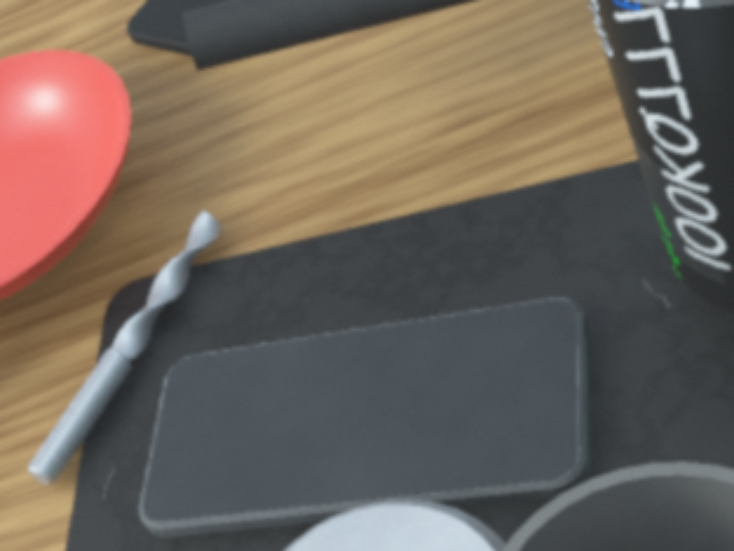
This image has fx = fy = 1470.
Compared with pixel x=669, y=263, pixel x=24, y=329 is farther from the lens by 9 centimetres.
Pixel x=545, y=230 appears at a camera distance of 51 centimetres.
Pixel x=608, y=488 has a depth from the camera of 30 centimetres.
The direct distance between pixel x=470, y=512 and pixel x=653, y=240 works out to 11 centimetres.
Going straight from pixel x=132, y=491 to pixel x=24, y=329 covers 11 centimetres.
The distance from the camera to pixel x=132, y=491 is 50 centimetres.
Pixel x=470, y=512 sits 45 centimetres from the camera.
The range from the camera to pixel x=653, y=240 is 49 centimetres.
